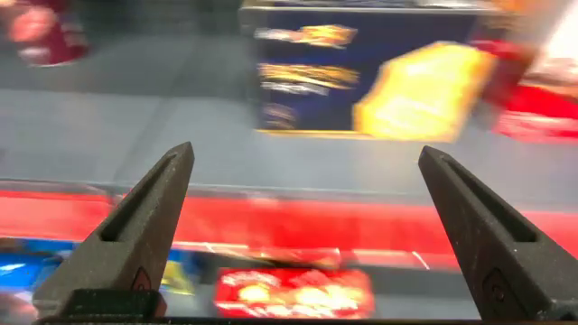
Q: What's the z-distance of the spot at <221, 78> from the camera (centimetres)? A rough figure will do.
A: About 34 centimetres
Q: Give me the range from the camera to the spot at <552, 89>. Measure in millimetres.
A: About 227 millimetres
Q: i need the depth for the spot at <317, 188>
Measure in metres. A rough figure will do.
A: About 0.22 metres
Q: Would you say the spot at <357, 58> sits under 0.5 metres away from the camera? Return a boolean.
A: True
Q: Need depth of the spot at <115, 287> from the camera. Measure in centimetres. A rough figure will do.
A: About 6 centimetres
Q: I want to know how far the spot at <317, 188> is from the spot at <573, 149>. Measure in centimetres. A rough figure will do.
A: About 23 centimetres
